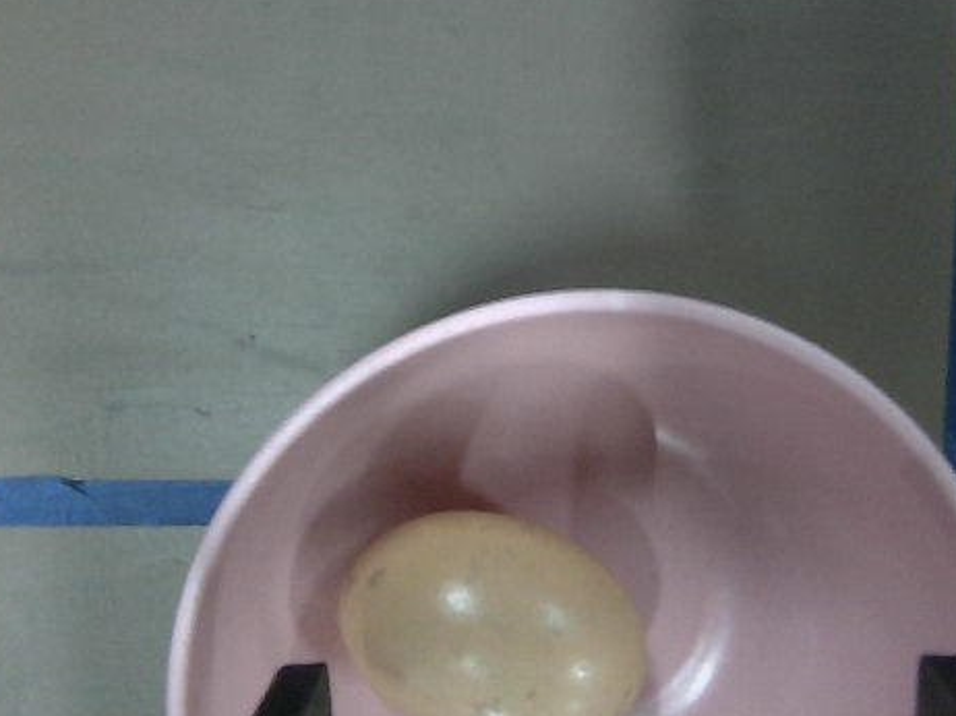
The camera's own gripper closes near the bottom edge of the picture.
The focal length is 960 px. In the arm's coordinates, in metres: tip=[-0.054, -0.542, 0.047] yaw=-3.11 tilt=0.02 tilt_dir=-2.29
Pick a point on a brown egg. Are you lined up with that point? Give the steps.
Brown egg: at (495, 636)
Where the gripper would land: (608, 645)
Gap right in the picture ≈ -0.020 m
Gap up in the picture ≈ 0.003 m
Picture right, in the arm's axes = (cos(yaw), sin(yaw)) = (cos(-3.11), sin(-3.11)) = (-1.000, -0.032)
Picture up, in the arm's axes = (-sin(yaw), cos(yaw)) = (0.032, -1.000)
Move = gap right * picture right + gap up * picture up = -0.020 * (-1.000, -0.032) + 0.003 * (0.032, -1.000) = (0.020, -0.002) m
Target = tip + move = (-0.054, -0.542) + (0.020, -0.002) = (-0.034, -0.544) m
Length of the move = sqrt(0.020^2 + (-0.002)^2) = 0.02010 m
Lined up (within 0.02 m)? 0.02010 >= 0.02, so no
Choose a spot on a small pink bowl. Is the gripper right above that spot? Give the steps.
Small pink bowl: at (847, 460)
Where the gripper would land: (608, 645)
Gap right in the picture ≈ 0.041 m
Gap up in the picture ≈ 0.036 m
Picture right, in the arm's axes = (cos(yaw), sin(yaw)) = (cos(-3.11), sin(-3.11)) = (-1.000, -0.032)
Picture up, in the arm's axes = (-sin(yaw), cos(yaw)) = (0.032, -1.000)
Move = gap right * picture right + gap up * picture up = 0.041 * (-1.000, -0.032) + 0.036 * (0.032, -1.000) = (-0.040, -0.037) m
Target = tip + move = (-0.054, -0.542) + (-0.040, -0.037) = (-0.094, -0.579) m
Length of the move = sqrt((-0.040)^2 + (-0.037)^2) = 0.054 m
Lined up (within 0.02 m)? 0.054 >= 0.02, so no
